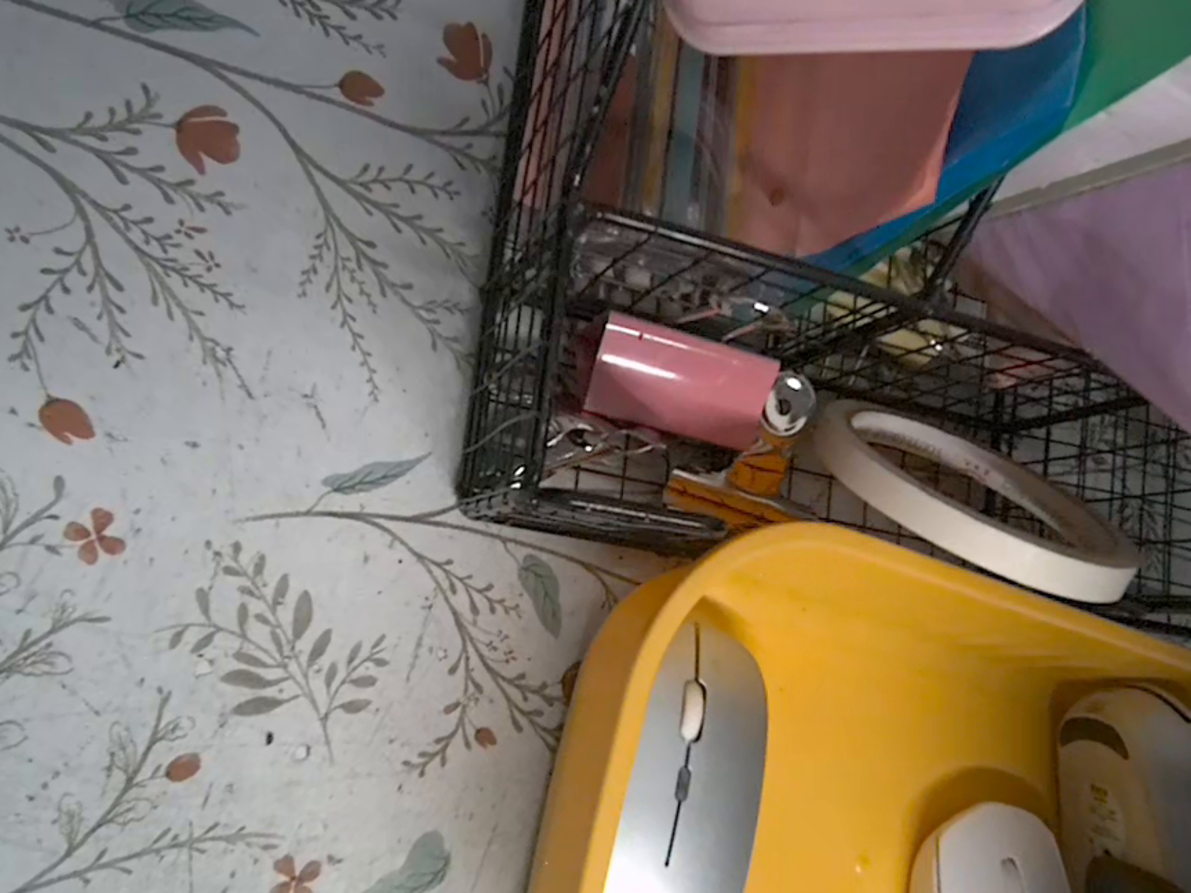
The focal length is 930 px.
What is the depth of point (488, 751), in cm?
25.8
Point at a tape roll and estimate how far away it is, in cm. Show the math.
Location: (1075, 560)
Opposite edges: (815, 420), (1129, 584)
Apparent size = √((1129 − 815)² + (584 − 420)²) = 354 px
True size ≈ 8.7 cm
Distance from the camera = focal length × true size ÷ apparent size = 930 × 8.7 ÷ 354 = 22.9 cm
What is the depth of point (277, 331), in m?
0.240
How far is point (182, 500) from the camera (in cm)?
23.0
